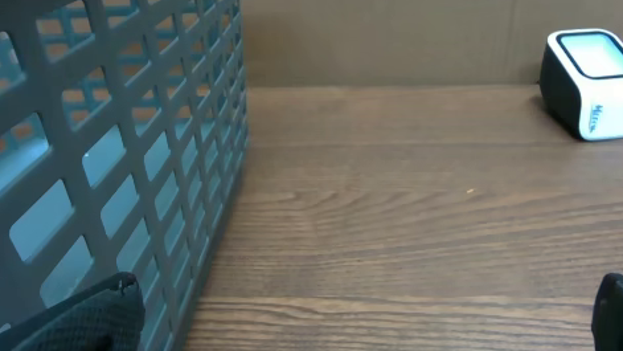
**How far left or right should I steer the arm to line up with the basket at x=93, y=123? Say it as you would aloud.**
left nine centimetres

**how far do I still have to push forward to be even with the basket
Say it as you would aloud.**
six centimetres

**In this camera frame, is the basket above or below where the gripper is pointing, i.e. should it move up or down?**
up

